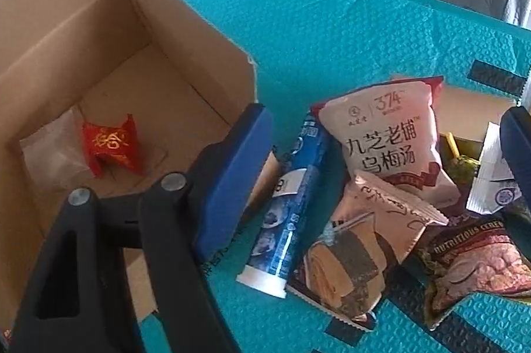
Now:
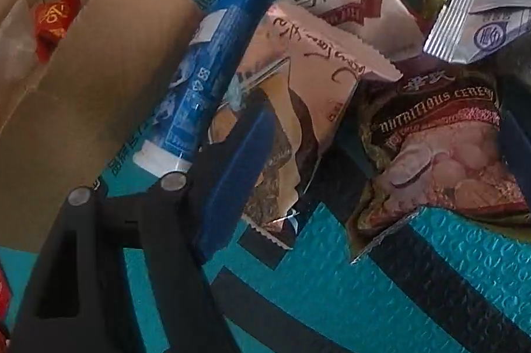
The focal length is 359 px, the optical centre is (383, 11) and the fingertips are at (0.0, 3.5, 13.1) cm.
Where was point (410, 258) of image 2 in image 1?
[450, 328]
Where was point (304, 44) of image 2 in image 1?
[386, 205]
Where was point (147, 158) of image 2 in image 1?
[252, 279]
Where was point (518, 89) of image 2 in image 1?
[518, 220]
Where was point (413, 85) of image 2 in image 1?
[452, 222]
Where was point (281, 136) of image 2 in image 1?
[369, 261]
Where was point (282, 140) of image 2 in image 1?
[369, 263]
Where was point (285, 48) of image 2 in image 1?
[370, 206]
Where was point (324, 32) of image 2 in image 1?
[396, 195]
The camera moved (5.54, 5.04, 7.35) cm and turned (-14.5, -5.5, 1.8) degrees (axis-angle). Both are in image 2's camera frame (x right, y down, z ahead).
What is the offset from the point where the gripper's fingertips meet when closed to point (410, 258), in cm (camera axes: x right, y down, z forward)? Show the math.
Same point in image 1: (450, 328)
Lens distortion: too large to triangulate
Depth ≈ 12.9 cm
Right of the camera ≈ 1.2 cm
Down from the camera ≈ 10.8 cm
From the fingertips = (right, down, depth) - fingertips = (1.2, 10.8, 12.9) - (0.0, 3.5, 13.1) = (1.2, 7.3, -0.2) cm
Would closing now pinch that exact spot? no
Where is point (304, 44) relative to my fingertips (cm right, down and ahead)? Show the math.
Same point in image 1: (386, 205)
Lens distortion: significant, but it mostly cancels in the depth
Without the rotation = (386, 205) rotated by (14.5, 5.5, -1.8) degrees = (423, 100)
Shift in x = 423 - 304 = 119 px
Pixels from centre = 423 - 383 = 40 px
Depth = (focal length × move right - pixels from centre × move ahead) / shift = (359 × 5.54 - 40 × 7.35) / 119 = (1988.86 - 294) / 119 = 1694.86 / 119 = 14.2 cm
Right of the camera = (x - centre x) × depth / focal length = (304 - 383) × 14.2 / 359 = -3.1 cm
Down from the camera = (y - centre y) × depth / focal length = (44 - 11) × 14.2 / 359 = 1.3 cm
From the fingertips = (right, down, depth) - fingertips = (-3.1, 1.3, 14.2) - (0.0, 3.5, 13.1) = (-3.1, -2.2, 1.1) cm
Would closing now pinch that exact spot? no
